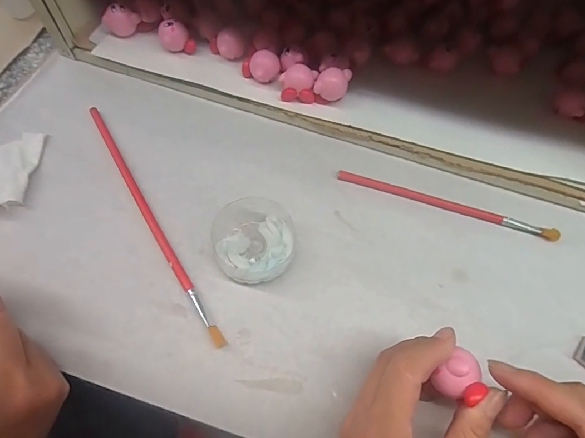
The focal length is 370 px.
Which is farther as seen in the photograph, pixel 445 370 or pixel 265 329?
pixel 265 329

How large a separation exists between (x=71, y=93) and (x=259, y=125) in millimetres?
196

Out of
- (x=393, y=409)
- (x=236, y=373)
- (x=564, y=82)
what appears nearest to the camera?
(x=393, y=409)

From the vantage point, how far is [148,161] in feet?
1.12

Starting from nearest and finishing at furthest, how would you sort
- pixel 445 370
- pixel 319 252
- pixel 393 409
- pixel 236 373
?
pixel 393 409 → pixel 445 370 → pixel 236 373 → pixel 319 252

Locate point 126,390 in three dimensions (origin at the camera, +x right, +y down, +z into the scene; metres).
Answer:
(-0.112, 0.115, 0.246)

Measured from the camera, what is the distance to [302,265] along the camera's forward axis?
29.6 cm

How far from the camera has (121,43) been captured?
1.272 feet

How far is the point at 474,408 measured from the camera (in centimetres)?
20.2

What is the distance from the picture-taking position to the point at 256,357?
0.27 metres

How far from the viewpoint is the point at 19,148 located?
1.083ft

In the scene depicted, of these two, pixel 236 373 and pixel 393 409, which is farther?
pixel 236 373

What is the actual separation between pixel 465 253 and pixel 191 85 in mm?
303

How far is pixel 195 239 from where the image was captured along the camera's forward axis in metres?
0.30

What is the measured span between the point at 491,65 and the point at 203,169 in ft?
1.05

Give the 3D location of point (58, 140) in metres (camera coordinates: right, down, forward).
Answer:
(-0.224, -0.075, 0.351)

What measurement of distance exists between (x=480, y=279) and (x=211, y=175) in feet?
0.83

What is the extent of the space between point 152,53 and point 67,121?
0.11 m

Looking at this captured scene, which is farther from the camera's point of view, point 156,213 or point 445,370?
point 156,213

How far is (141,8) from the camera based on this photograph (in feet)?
1.24

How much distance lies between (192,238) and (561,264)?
1.030ft

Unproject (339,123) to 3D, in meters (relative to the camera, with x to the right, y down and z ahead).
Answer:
(0.045, -0.092, 0.350)

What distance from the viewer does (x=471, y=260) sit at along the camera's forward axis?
12.17 inches
